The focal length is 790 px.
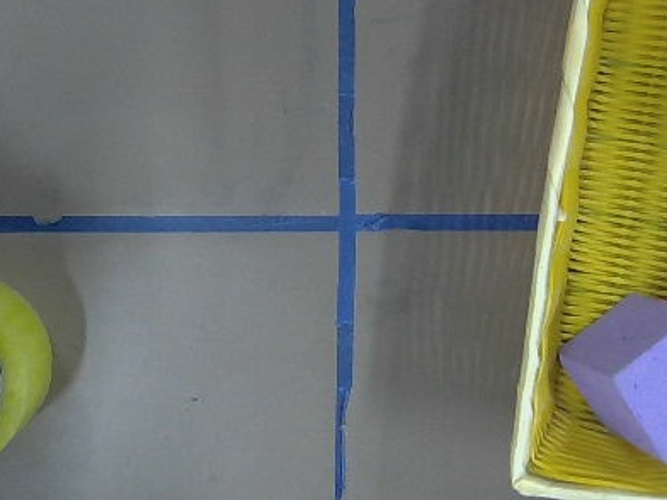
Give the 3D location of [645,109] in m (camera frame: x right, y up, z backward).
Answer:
(0.181, 0.082, -0.477)

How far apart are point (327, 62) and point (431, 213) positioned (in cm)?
10.9

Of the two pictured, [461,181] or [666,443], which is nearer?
[666,443]

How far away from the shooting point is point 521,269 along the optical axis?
1.601ft

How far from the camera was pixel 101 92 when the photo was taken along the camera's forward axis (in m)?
0.460

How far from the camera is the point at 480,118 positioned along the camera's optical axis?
477 mm

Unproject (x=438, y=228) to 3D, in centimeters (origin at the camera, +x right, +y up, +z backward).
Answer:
(6.2, 1.3, -48.2)

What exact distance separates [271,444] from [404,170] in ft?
0.612

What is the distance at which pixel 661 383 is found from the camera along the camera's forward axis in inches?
16.59

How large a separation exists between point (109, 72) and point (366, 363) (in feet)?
0.767

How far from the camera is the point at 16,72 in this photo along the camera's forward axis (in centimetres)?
45.5

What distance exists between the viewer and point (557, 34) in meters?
0.475

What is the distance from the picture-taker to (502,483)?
500 millimetres

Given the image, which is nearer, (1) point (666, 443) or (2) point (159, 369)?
(1) point (666, 443)

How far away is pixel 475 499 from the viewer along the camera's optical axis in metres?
0.500

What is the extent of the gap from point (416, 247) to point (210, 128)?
0.143 m

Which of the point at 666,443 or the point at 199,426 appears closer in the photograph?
the point at 666,443

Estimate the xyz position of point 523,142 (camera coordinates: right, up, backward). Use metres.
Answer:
(0.112, 0.064, -0.480)

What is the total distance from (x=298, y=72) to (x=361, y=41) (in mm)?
41

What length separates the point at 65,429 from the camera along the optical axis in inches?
18.87

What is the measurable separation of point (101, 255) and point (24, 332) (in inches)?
2.53
